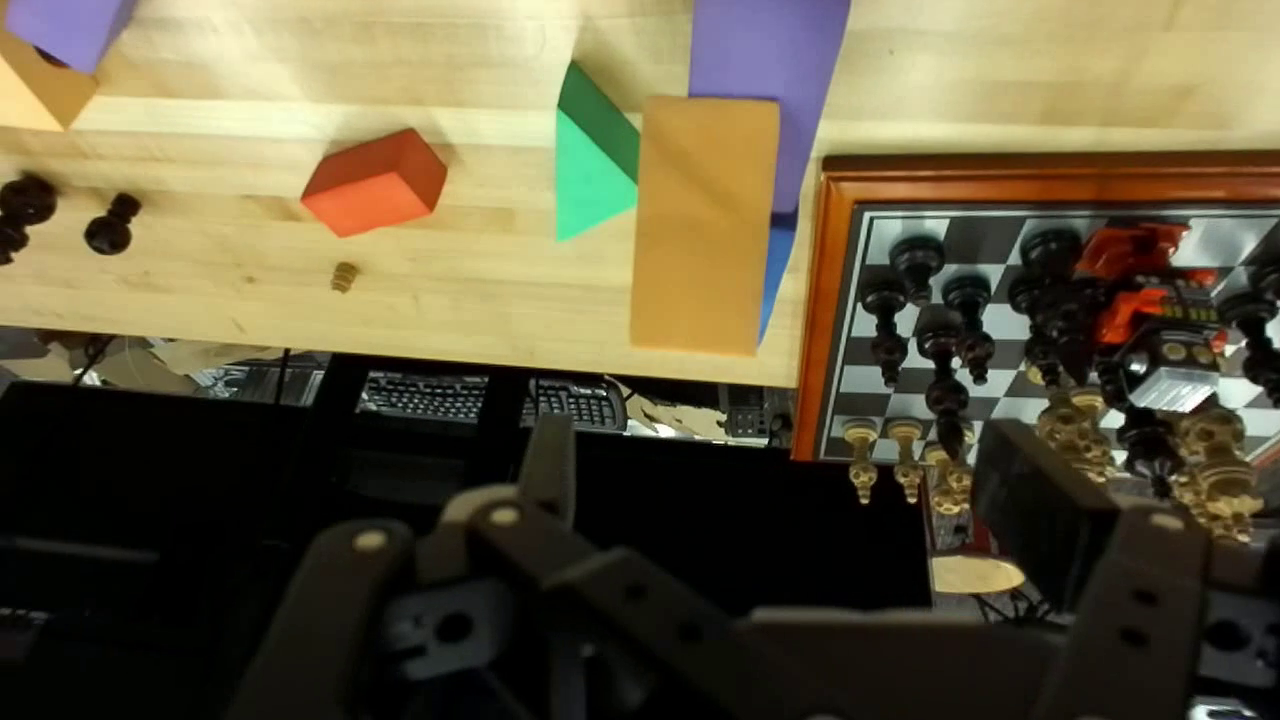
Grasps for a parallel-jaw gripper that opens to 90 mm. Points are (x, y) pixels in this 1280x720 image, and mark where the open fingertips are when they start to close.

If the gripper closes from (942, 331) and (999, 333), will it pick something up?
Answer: Yes

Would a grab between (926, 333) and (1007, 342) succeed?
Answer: Yes

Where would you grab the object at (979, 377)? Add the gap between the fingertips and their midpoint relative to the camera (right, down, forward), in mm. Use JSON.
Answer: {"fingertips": [[934, 326], [1008, 336]], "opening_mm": 44, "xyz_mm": [196, -17, 435]}

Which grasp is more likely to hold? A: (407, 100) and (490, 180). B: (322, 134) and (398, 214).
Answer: B

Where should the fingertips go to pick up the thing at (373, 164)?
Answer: [[306, 161], [437, 155]]

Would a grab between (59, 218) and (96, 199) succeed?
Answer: No

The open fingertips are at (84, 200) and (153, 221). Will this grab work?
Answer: Yes

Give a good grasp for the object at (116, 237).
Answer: [[62, 186], [175, 240]]

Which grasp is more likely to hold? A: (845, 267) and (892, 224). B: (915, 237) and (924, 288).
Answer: B

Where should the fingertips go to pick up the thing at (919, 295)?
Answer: [[896, 284], [941, 240]]

